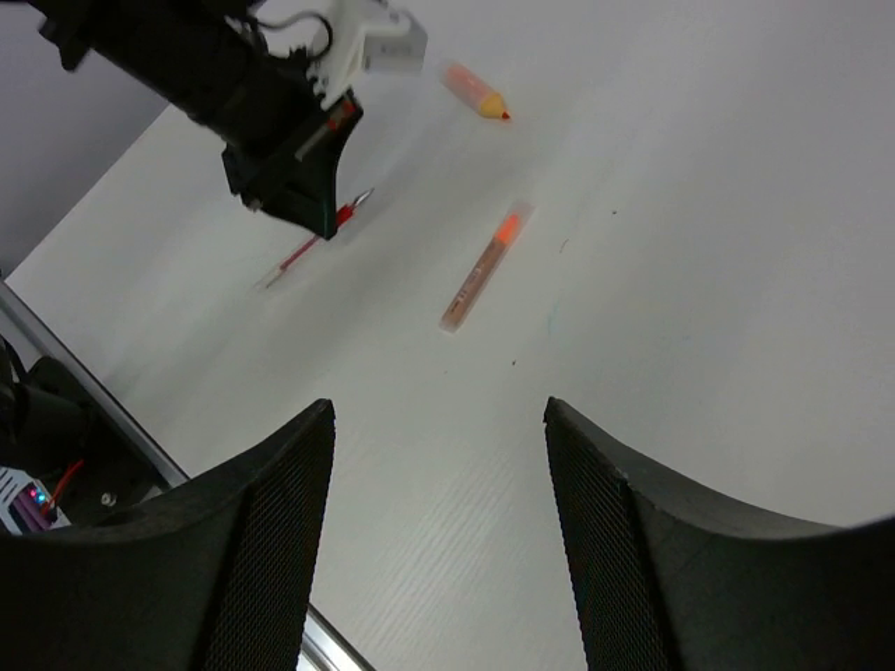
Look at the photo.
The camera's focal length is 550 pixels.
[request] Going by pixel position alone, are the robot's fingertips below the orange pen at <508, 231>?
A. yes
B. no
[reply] A
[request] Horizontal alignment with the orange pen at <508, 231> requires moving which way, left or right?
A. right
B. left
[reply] A
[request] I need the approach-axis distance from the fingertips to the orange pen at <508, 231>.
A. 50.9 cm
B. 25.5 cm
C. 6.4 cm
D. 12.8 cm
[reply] B
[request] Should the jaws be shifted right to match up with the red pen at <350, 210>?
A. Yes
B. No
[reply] B
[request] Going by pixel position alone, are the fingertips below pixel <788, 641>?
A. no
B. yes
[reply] A
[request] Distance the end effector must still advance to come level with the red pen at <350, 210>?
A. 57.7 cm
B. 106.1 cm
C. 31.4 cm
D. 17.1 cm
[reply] C
